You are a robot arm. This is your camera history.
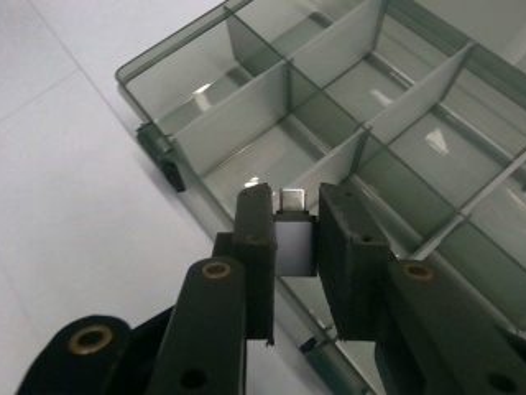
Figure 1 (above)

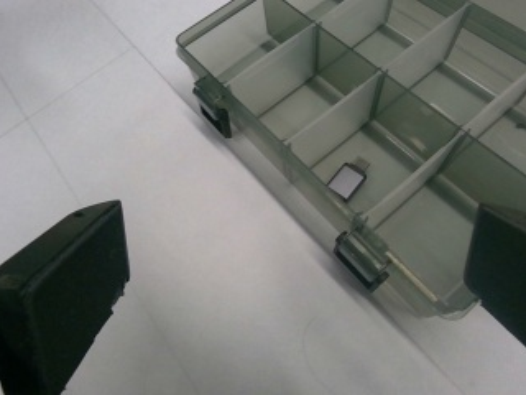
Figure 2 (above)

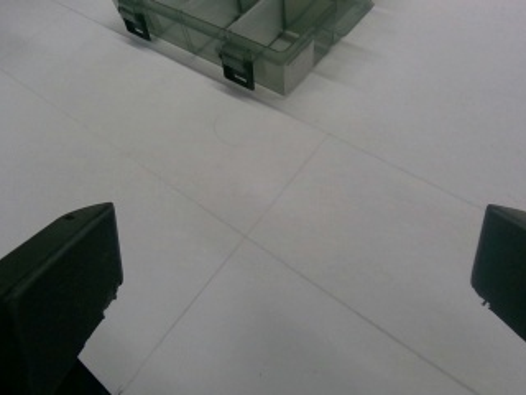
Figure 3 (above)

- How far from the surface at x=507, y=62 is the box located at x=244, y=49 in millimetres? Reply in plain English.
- Straight-line distance, the box located at x=244, y=49 to the surface at x=507, y=62: 194 millimetres.
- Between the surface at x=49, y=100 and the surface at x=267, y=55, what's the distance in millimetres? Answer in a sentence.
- The surface at x=49, y=100 and the surface at x=267, y=55 are 192 millimetres apart.
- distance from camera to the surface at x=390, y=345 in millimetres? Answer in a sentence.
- The camera is separated from the surface at x=390, y=345 by 180 millimetres.
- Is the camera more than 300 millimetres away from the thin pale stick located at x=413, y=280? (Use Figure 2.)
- No
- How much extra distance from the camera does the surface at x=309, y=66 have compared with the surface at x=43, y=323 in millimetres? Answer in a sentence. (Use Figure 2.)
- The camera's distance to the surface at x=309, y=66 is greater than its distance to the surface at x=43, y=323 by 157 millimetres.
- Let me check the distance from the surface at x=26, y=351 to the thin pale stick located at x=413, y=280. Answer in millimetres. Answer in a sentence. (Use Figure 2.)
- The segment joining the surface at x=26, y=351 and the thin pale stick located at x=413, y=280 has a length of 124 millimetres.
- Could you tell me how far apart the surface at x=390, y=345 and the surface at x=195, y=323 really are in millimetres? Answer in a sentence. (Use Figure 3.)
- The distance of the surface at x=390, y=345 from the surface at x=195, y=323 is about 104 millimetres.
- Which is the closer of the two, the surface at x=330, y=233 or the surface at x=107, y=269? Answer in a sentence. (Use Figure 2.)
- Of the two, the surface at x=330, y=233 and the surface at x=107, y=269, the one nearest the camera is the surface at x=107, y=269.
